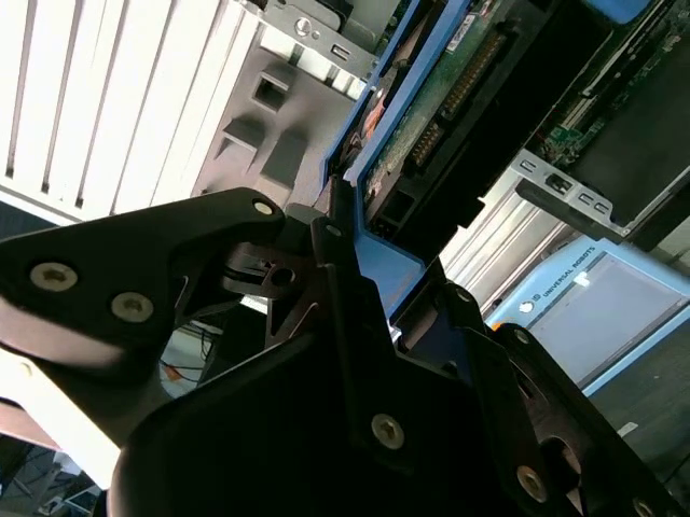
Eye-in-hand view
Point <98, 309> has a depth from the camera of 0.068 m.
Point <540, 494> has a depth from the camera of 0.072 m.
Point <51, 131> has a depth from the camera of 0.466 m.
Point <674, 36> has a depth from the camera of 0.384 m.
